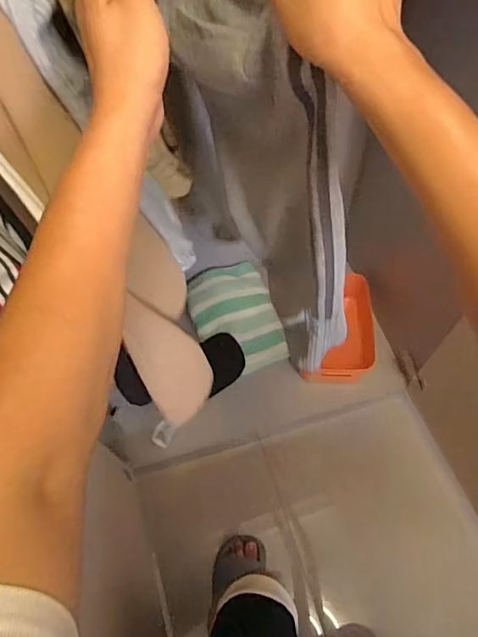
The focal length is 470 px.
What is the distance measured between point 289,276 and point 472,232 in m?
0.427

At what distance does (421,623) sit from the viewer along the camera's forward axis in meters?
1.376

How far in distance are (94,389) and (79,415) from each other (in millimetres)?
20

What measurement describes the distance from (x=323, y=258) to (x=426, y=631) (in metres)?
1.339

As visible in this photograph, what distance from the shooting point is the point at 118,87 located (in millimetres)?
317

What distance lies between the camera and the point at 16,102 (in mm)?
363

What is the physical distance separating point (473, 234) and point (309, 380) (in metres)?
1.162

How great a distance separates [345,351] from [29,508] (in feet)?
3.836

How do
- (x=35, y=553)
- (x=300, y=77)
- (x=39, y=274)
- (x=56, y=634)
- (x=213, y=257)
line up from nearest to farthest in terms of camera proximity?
1. (x=56, y=634)
2. (x=35, y=553)
3. (x=39, y=274)
4. (x=300, y=77)
5. (x=213, y=257)

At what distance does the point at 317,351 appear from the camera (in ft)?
2.654

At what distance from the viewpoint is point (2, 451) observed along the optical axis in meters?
0.273

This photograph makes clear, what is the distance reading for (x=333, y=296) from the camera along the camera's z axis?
2.085 feet

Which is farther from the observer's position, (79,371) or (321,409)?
(321,409)

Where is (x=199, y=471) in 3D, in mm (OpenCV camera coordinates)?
(-127, 494, 1525)

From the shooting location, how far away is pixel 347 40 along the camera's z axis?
0.913 feet

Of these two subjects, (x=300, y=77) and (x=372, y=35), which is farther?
(x=300, y=77)

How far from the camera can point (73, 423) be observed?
0.999 ft

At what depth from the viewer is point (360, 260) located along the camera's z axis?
1.470 m

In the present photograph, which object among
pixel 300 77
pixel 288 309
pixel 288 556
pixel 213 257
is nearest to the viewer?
pixel 300 77

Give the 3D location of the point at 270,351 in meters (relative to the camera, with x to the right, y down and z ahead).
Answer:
(0.093, 0.096, 1.383)

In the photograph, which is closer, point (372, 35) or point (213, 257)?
point (372, 35)

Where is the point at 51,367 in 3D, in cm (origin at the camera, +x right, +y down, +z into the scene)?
(-11.7, 3.0, 29.4)

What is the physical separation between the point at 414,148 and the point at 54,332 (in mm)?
243
